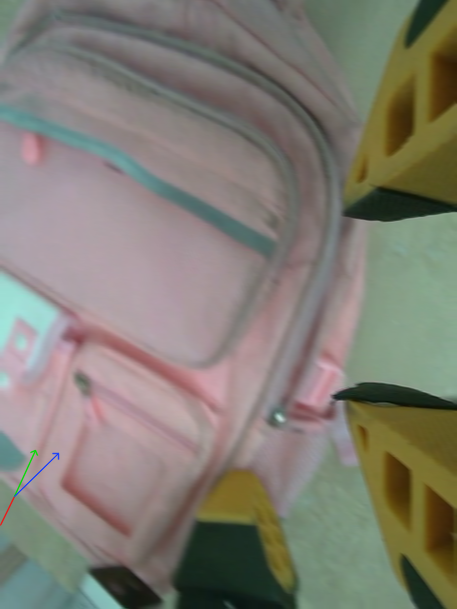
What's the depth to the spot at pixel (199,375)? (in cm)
23.6 cm.
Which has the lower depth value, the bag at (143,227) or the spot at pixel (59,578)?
The bag at (143,227).
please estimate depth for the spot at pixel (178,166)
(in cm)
20.2 cm.
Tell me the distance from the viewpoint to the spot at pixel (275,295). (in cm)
21.4 cm.
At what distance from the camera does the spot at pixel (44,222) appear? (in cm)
24.6 cm.
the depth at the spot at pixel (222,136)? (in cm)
19.2 cm.
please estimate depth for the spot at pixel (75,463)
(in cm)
29.0 cm.
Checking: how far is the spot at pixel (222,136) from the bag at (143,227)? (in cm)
6.8 cm.
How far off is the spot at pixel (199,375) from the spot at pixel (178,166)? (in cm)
12.4 cm.
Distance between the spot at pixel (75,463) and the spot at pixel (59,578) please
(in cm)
31.7 cm.
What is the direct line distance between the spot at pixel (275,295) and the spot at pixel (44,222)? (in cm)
16.0 cm.
